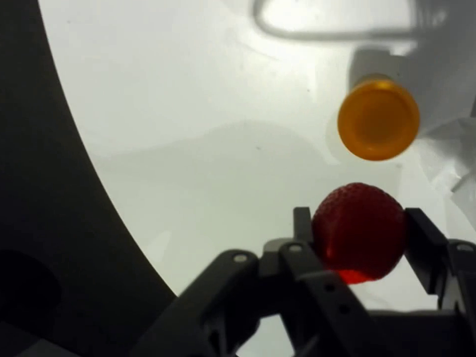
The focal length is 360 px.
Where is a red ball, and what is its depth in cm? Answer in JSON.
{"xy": [358, 217], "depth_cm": 14.4}
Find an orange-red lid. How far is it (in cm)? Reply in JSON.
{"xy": [378, 118], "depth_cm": 22.4}
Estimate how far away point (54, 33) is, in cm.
29.3
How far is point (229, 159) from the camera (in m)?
0.318
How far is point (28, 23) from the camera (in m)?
1.078
